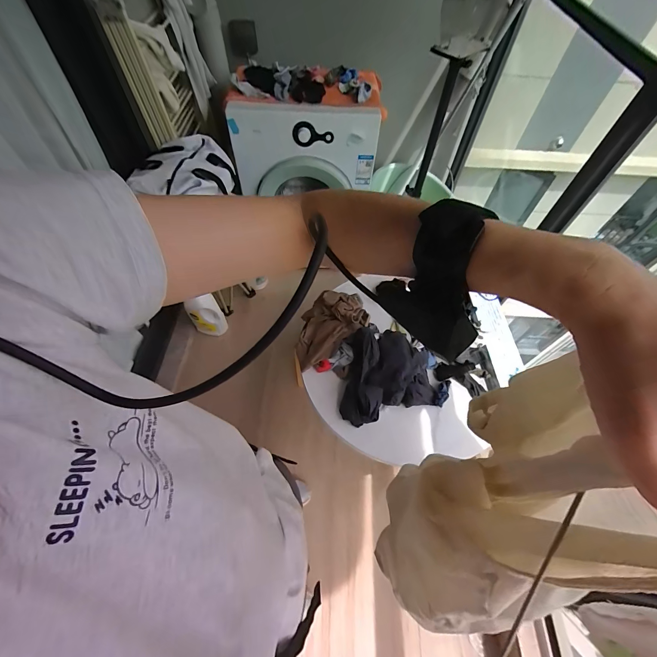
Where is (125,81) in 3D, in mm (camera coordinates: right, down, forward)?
(-832, -1012, 1287)

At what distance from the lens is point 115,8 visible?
35.52 inches

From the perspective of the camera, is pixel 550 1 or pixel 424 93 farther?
pixel 424 93

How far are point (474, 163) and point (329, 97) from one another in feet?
4.763

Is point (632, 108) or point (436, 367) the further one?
point (436, 367)

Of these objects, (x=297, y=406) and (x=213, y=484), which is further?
(x=297, y=406)

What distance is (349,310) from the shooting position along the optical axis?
116.8 cm

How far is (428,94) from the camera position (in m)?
1.775

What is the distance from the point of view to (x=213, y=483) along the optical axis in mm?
218

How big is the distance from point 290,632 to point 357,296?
1.083 metres

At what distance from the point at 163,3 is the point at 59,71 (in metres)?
0.547

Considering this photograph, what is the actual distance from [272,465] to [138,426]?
0.313 meters

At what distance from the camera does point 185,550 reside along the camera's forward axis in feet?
0.588

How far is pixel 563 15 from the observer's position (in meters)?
1.579

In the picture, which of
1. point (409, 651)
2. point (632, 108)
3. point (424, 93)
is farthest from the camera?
point (424, 93)

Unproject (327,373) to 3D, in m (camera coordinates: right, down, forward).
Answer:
(-0.004, 0.160, 1.133)

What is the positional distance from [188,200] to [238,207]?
3.4 cm

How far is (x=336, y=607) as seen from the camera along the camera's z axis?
43.36 inches

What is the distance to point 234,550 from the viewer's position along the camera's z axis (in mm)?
213

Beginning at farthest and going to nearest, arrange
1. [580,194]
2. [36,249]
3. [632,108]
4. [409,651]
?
[409,651], [580,194], [632,108], [36,249]

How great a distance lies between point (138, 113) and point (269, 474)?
1587 millimetres

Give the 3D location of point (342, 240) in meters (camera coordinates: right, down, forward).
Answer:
(0.012, -0.071, 0.251)

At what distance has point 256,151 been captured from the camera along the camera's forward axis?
134.8cm
